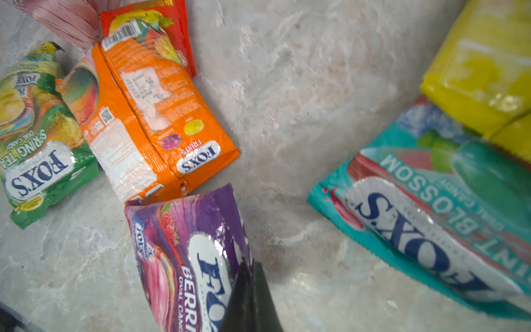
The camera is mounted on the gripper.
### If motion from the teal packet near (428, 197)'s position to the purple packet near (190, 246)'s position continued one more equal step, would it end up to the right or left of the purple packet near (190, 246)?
Left.

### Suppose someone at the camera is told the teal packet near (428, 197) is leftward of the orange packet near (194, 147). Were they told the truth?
No.

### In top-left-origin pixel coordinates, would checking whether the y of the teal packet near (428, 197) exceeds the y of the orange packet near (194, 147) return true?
Yes.

